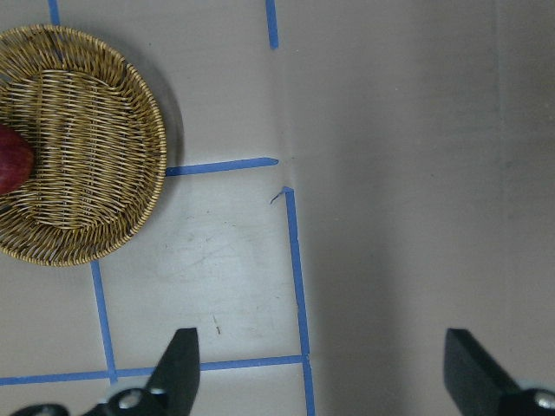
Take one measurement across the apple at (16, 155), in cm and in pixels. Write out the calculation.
True size ~ 5.8 cm
Opposite edges: (16, 133), (16, 188)
Size in pixels = 188 - 133 = 55 px
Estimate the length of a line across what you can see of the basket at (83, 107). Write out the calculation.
True size ~ 23.5 cm
Opposite edges: (82, 33), (82, 263)
Size in pixels = 263 - 33 = 230 px
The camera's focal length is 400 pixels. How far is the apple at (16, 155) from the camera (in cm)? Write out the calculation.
Distance from the camera = focal length * true size / size in pixels = 400 * 5.8 / 55 = 42.2 cm
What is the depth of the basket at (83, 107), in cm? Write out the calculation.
Distance from the camera = focal length * true size / size in pixels = 400 * 23.5 / 230 = 40.9 cm
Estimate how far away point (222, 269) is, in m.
0.467
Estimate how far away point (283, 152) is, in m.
0.448
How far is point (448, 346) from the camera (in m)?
0.142
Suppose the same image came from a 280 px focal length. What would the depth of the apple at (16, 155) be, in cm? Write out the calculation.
Distance from the camera = focal length * true size / size in pixels = 280 * 5.8 / 55 = 29.5 cm
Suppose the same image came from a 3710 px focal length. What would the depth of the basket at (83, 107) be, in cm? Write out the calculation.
Distance from the camera = focal length * true size / size in pixels = 3710 * 23.5 / 230 = 379.1 cm
